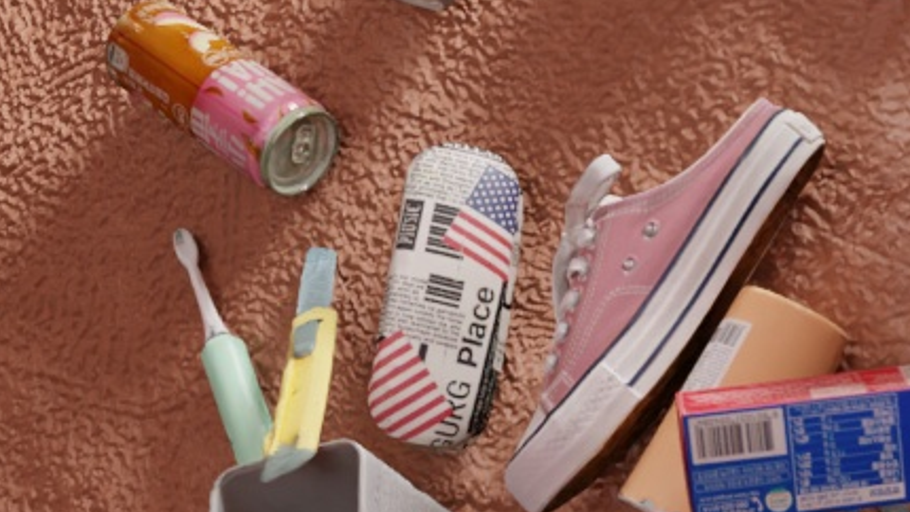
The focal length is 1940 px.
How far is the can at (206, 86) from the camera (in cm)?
112.0
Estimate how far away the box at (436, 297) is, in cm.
102.5
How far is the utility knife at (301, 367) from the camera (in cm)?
102.3
